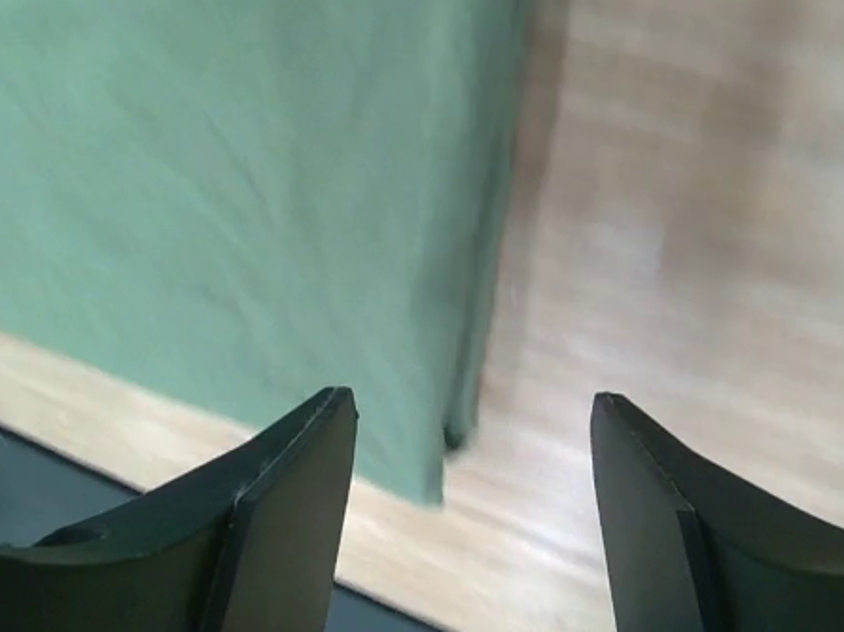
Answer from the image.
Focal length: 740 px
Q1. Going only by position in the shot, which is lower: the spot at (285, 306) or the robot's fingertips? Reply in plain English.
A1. In the shot, the robot's fingertips appear lower than the spot at (285, 306).

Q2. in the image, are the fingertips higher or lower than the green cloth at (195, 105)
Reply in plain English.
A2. The fingertips are lower in the image.

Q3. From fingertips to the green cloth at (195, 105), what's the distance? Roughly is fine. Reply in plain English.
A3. Distance from the fingertips to the green cloth at (195, 105): 115 mm.

